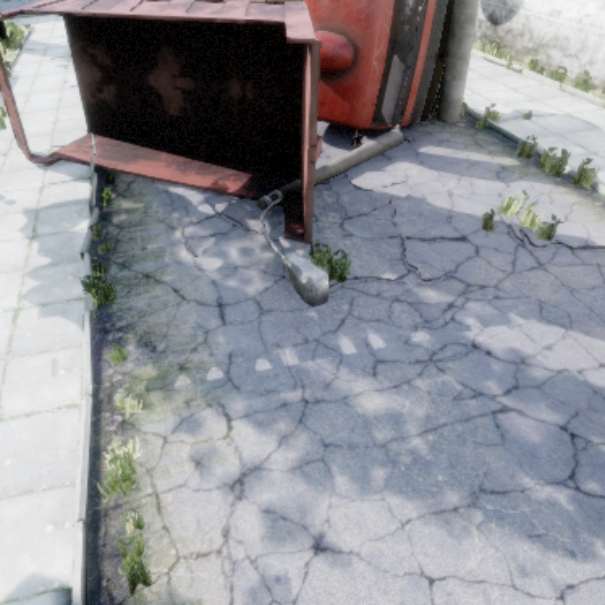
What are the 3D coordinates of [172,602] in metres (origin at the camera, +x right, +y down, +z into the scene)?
(-1.11, 2.46, 4.36)

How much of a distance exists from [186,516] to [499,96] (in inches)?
517

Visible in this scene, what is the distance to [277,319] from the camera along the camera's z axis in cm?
706

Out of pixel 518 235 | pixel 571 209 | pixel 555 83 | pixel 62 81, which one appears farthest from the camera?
pixel 62 81

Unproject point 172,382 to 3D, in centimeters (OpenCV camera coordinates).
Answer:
(-159, 95, 612)

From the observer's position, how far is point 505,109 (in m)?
13.1

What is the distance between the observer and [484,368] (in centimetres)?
659

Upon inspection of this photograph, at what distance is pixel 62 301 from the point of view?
7135 mm

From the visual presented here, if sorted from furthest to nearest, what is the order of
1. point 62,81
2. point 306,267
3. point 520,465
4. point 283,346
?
point 62,81 → point 306,267 → point 283,346 → point 520,465

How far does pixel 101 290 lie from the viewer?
6913mm

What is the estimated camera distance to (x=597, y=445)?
5.86 meters

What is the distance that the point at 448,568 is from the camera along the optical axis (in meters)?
4.80

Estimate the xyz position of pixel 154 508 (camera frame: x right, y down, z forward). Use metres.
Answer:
(-1.44, 1.96, 4.94)

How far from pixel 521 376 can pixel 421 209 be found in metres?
3.75

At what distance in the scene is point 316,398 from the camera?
608 centimetres

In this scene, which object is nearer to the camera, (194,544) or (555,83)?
(194,544)

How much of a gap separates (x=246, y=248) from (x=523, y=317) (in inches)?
158

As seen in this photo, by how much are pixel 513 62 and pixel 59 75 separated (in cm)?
1449

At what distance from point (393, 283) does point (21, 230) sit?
6.43 metres

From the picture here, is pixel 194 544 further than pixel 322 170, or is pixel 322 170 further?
pixel 322 170

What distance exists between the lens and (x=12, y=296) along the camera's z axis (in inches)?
282

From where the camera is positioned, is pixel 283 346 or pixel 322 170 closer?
pixel 283 346

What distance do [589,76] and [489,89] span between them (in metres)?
2.24
